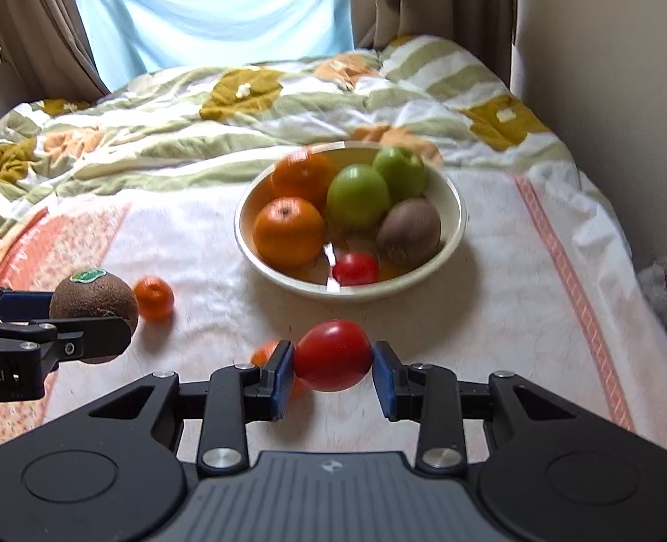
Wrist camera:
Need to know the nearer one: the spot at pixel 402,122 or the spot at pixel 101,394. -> The spot at pixel 101,394.
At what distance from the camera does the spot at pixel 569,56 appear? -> 32.0 inches.
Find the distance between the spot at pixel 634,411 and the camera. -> 7.8 inches.
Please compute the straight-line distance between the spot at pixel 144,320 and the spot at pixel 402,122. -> 27.7 inches.
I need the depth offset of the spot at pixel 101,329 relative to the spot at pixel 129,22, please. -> -40.9 inches.
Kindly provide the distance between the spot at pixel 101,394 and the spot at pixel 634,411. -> 16.4 inches.
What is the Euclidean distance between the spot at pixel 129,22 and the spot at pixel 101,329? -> 67.2 inches.
